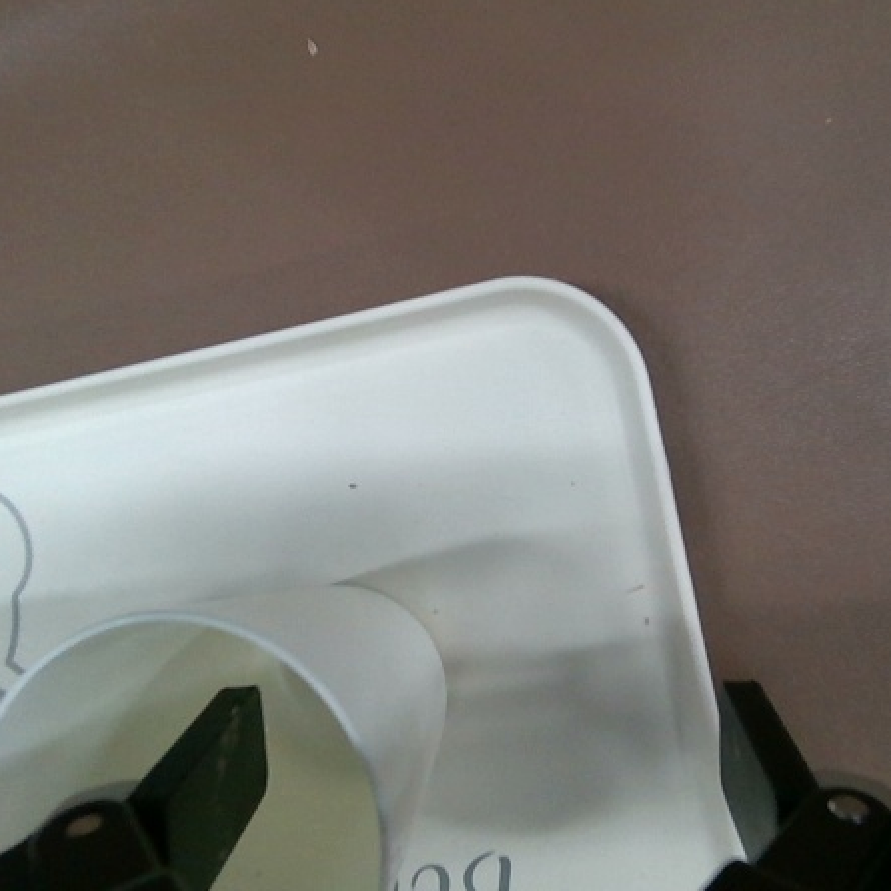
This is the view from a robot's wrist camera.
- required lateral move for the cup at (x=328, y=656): Left.
